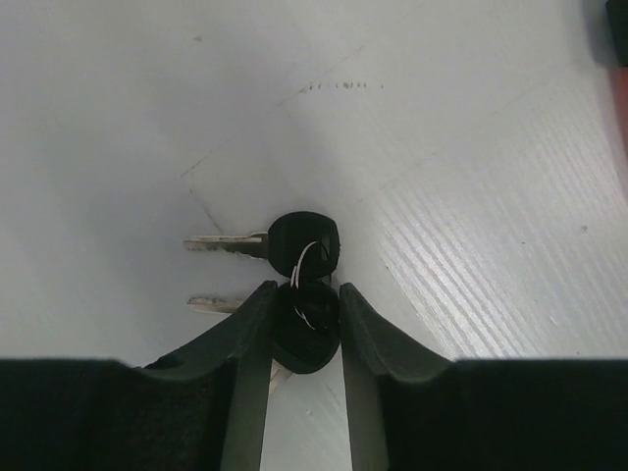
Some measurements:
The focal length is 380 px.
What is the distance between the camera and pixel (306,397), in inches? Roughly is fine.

6 inches

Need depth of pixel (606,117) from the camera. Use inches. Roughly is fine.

5 inches

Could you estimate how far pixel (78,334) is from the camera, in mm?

167 millimetres

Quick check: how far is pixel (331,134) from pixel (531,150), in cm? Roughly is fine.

7 centimetres

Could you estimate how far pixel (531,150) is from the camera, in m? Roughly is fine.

0.14 metres

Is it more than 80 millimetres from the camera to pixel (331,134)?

yes

